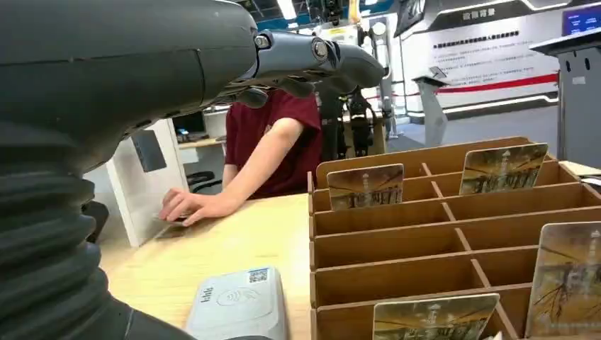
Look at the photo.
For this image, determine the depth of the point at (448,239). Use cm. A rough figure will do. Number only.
20
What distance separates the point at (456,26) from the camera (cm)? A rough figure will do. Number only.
425
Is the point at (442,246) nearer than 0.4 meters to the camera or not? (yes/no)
yes
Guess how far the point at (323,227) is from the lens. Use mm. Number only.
229
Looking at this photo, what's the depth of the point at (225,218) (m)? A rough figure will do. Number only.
0.56
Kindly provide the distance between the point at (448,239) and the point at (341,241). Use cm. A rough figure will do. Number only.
7
